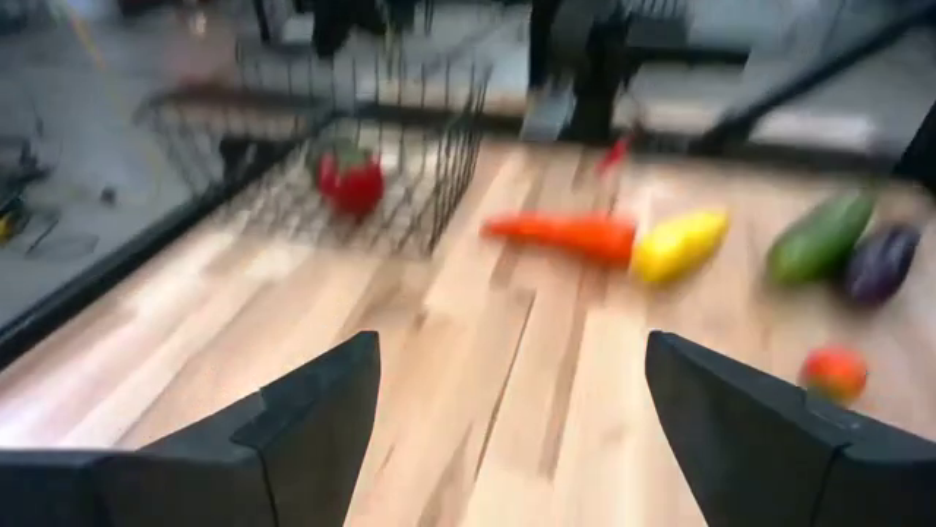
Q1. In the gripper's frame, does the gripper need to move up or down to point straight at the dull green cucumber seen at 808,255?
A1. down

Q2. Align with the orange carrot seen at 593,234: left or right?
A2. right

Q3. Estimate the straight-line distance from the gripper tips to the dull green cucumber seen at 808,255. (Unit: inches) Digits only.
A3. 14.9

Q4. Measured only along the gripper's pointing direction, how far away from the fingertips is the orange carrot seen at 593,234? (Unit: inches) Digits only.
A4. 12.0

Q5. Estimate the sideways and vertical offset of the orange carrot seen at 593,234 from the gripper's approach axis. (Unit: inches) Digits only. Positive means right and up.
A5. 3.7, -2.3

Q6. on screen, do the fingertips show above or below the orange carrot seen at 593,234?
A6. below

